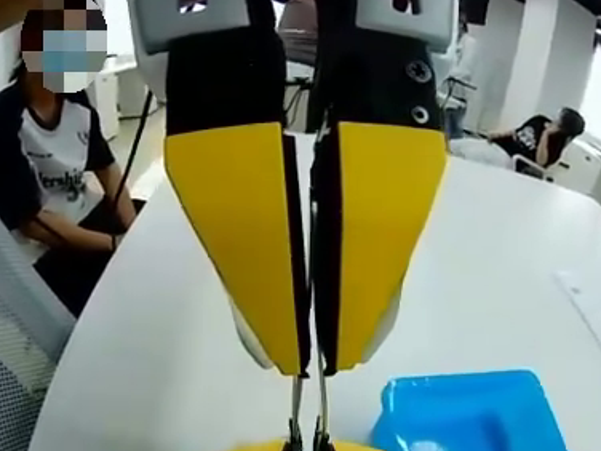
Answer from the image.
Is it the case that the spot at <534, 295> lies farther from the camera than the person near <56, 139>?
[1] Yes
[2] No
[2] No
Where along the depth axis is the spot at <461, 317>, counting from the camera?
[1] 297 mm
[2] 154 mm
[1] 297 mm
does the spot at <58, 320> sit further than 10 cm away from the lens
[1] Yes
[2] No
[1] Yes
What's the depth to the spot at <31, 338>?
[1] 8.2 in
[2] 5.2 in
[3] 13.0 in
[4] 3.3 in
[1] 8.2 in
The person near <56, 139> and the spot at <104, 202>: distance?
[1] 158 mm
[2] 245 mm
[2] 245 mm
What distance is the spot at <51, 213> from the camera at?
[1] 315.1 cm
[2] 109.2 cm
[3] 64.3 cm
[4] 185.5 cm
[3] 64.3 cm
